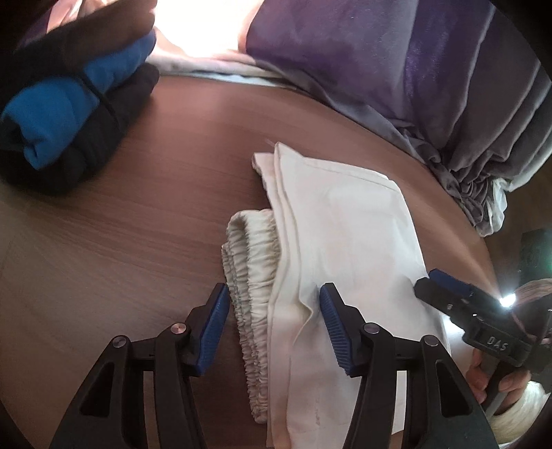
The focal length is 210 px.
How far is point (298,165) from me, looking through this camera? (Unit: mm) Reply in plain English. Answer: 179 millimeters.
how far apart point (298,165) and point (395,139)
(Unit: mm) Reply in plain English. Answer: Roughly 350 millimeters.
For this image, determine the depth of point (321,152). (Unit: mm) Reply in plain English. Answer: Around 250 millimeters.
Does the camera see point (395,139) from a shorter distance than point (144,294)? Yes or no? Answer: No
